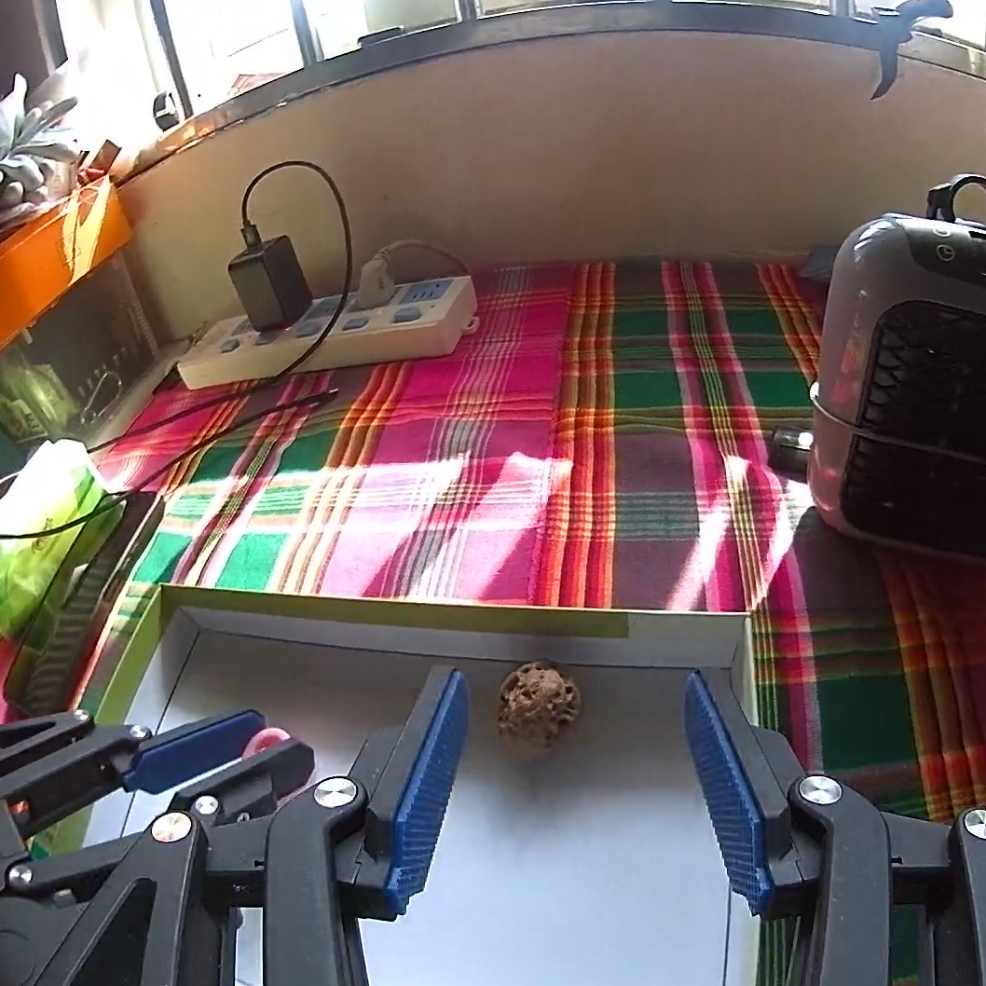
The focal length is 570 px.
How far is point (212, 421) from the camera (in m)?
0.359
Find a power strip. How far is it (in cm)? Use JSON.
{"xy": [427, 317], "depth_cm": 34.8}
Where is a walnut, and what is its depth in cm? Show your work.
Position in the image: (536, 700)
Edges: (504, 680), (562, 733)
Apparent span = √((562 - 504)² + (733 - 680)²) = 79 px
Actual span ≈ 2.4 cm
Depth = focal length · actual span / apparent span = 570 · 2.4 / 79 = 17.3 cm
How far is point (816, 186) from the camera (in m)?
0.355
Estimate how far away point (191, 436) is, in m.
0.352
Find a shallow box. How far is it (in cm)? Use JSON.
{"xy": [572, 961], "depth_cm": 13.6}
